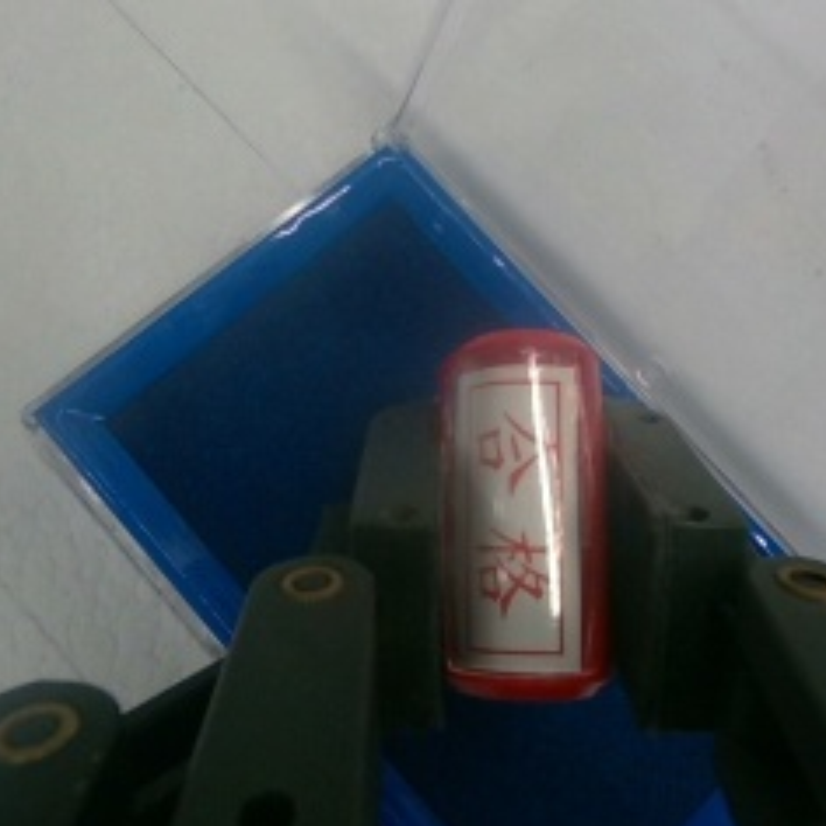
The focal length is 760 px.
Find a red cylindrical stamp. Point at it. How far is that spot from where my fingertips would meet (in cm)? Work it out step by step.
Where the fingertips would meet: at (506, 463), depth ≈ 11.2 cm
Red cylindrical stamp: at (523, 379), depth ≈ 9.0 cm
Ahead = object depth - fingertip depth = 9.0 - 11.2 = -2.2 cm
Right of the fingertips ≈ 0.0 cm
Down from the fingertips ≈ -1.1 cm
Straight-line distance = √(ahead² + right² + down²) = √((-2.2)² + 0.0² + (-1.1)²) = 2.5 cm
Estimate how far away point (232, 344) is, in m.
0.136
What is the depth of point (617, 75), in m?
0.172
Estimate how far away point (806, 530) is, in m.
0.155
